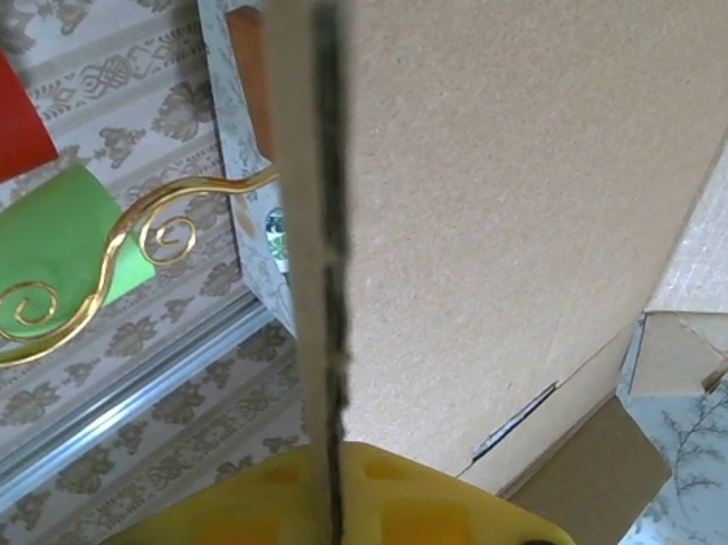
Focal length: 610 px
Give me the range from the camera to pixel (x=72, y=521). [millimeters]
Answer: 696
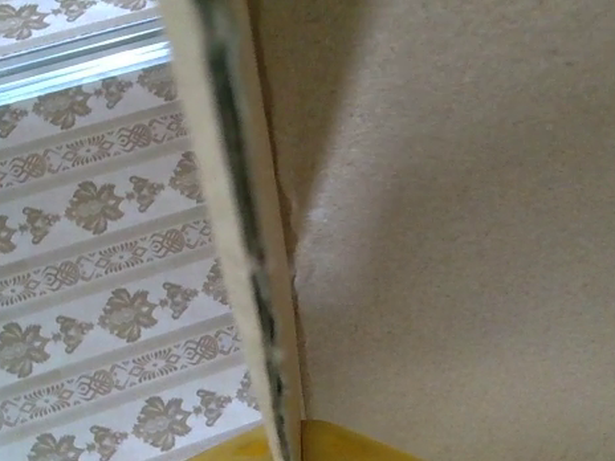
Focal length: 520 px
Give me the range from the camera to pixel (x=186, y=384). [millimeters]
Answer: 635
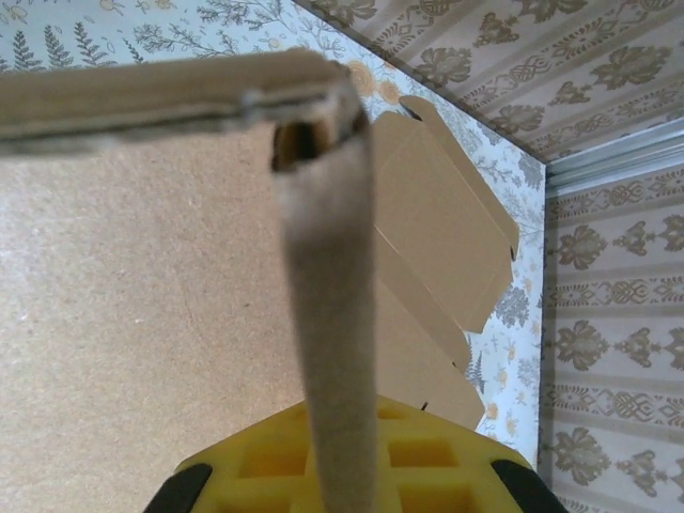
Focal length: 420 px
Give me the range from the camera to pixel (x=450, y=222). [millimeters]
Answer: 472
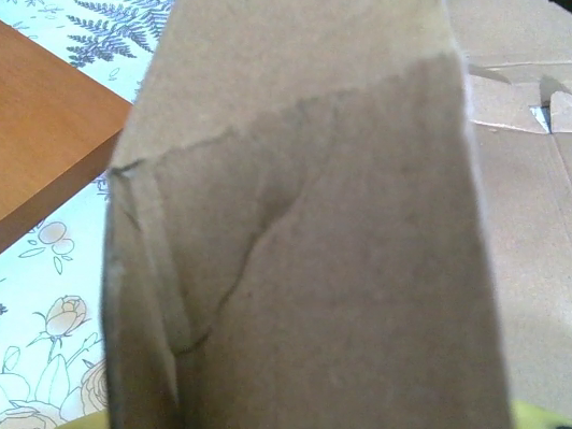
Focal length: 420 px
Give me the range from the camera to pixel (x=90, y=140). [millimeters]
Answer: 221
